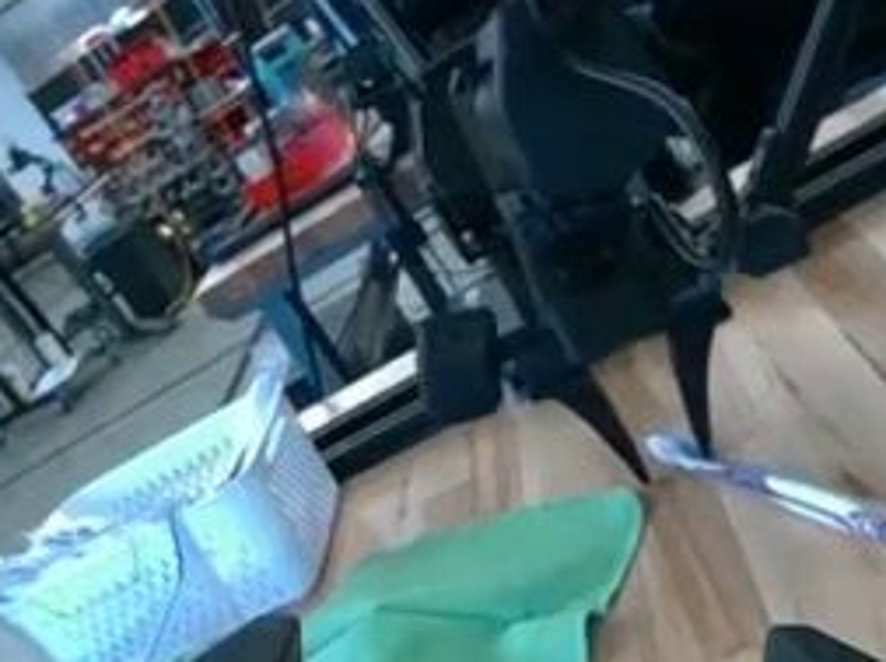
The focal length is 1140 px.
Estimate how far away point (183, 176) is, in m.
5.29
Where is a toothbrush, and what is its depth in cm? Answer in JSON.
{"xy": [873, 520], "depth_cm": 44.7}
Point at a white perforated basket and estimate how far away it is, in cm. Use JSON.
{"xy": [211, 513], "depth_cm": 62.7}
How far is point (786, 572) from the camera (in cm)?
45.1
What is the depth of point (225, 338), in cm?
481.7
